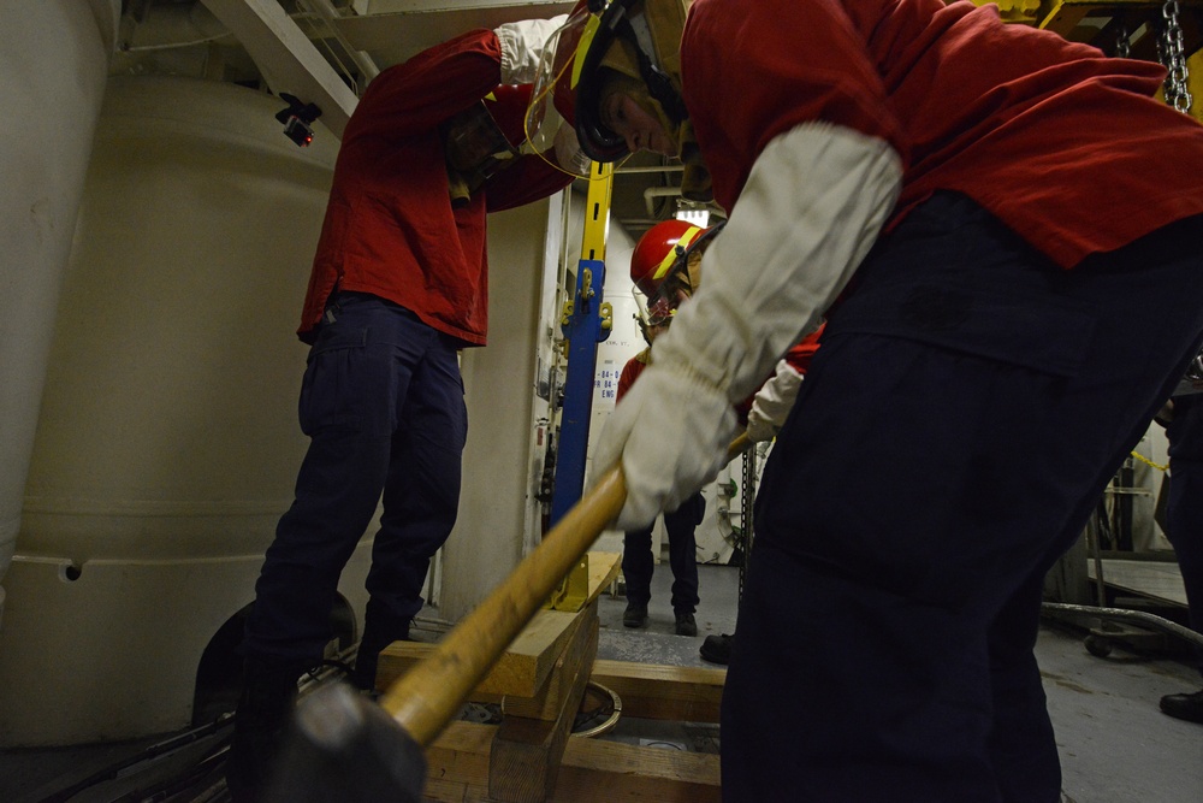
From the lens, the white glove on wooden pole @ [748, 307] is about 70.6 centimeters away.
The z-distance from the camera to the metal chain @ [747, 514] is 195.4 centimeters.
Measured from the camera, the navy blue work pants @ [348, 477] is 121.5 centimeters away.
